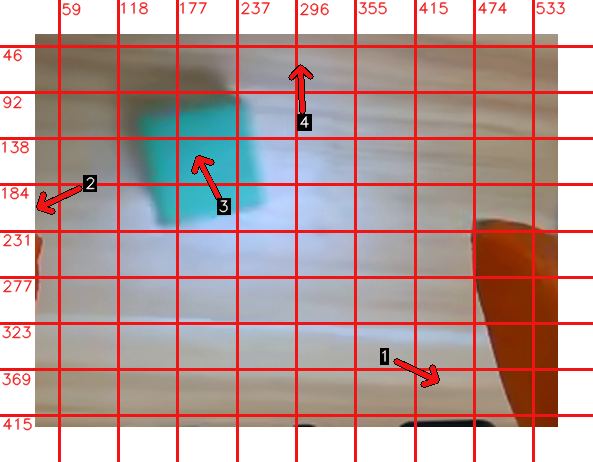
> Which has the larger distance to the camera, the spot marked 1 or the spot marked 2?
the spot marked 1
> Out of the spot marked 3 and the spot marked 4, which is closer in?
the spot marked 3
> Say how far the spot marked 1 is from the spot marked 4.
0.16 metres
